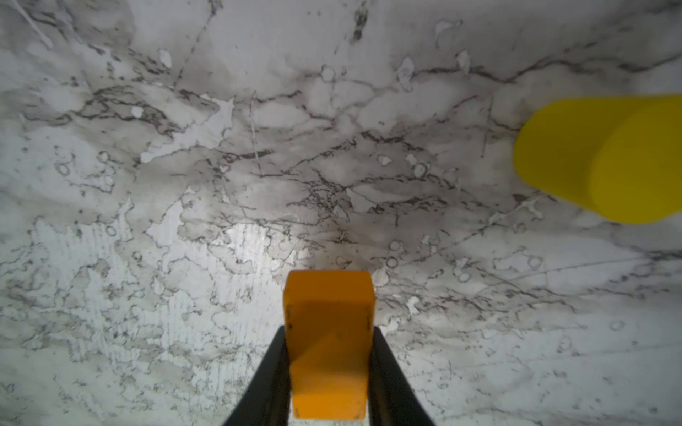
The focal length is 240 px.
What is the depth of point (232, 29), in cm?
8.2
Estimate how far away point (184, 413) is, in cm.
16.1
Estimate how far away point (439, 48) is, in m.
0.079
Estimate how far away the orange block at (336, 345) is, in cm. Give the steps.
Physical size ≈ 2.8 cm
Endpoints: (286, 345), (371, 345)
Size in pixels = 371 − 286 = 85 px
Depth = focal length × physical size ÷ size in pixels = 240 × 2.8 ÷ 85 = 7.9 cm
